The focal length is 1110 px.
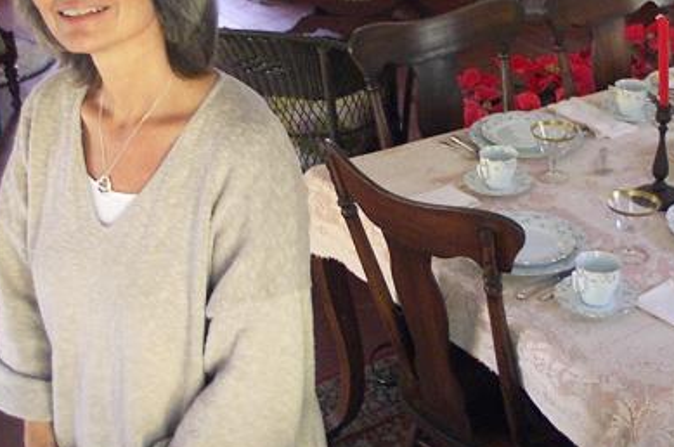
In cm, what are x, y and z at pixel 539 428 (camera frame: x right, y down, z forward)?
(37, 37, 200)

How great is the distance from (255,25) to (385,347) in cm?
300

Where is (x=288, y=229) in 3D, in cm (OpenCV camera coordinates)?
(-5, 1, 127)

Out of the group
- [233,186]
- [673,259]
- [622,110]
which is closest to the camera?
[233,186]

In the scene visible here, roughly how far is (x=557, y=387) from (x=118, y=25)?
887mm

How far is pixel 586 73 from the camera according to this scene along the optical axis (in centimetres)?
302

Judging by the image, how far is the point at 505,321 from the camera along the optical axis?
1786 mm

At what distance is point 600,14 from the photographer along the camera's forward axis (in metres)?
2.87

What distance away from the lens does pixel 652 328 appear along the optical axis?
69.9 inches

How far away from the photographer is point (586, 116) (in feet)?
8.33

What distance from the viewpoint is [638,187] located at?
2.19 meters

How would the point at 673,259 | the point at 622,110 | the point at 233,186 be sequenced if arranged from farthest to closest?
1. the point at 622,110
2. the point at 673,259
3. the point at 233,186

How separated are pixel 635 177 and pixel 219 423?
125cm

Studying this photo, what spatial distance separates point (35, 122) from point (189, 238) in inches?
12.2

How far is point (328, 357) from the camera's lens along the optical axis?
3.09m

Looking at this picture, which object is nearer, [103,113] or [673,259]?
[103,113]

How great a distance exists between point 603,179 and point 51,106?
1.23 metres

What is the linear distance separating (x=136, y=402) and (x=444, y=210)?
586 millimetres

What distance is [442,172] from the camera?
2.30m

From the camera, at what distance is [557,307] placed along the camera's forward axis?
6.06ft

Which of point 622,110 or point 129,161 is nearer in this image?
point 129,161

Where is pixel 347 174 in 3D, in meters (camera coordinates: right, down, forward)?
(0.02, -0.08, 1.88)

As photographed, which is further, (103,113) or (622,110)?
(622,110)
